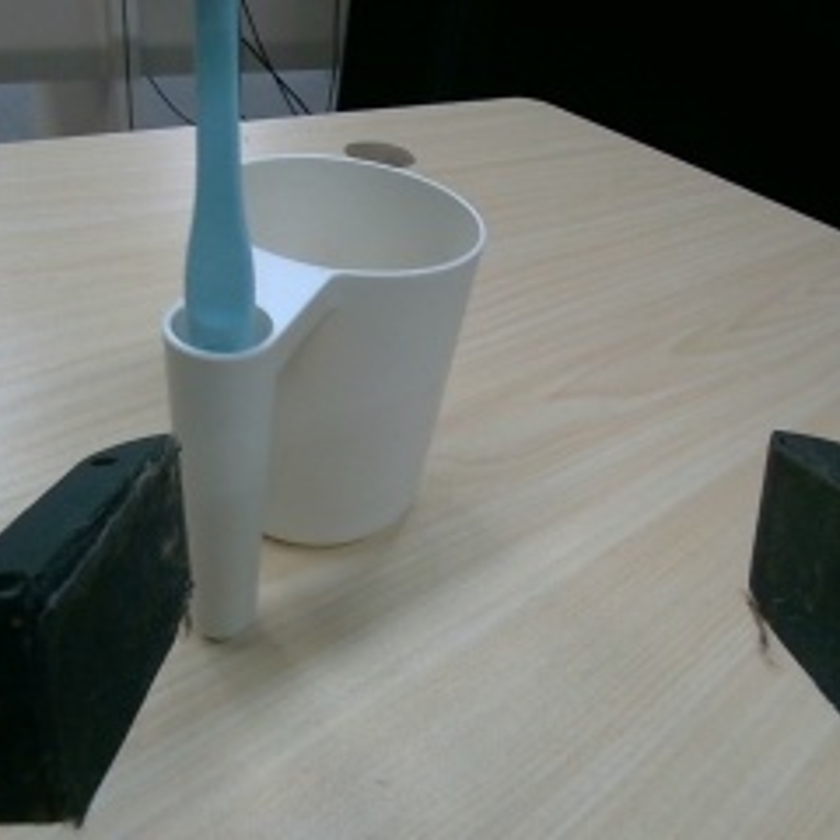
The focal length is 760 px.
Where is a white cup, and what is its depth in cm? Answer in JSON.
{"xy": [302, 411], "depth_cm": 19.6}
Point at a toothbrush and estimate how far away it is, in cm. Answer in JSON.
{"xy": [218, 253], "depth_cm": 12.8}
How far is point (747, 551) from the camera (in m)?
0.268
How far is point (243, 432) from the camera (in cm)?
15.3
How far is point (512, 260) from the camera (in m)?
0.421
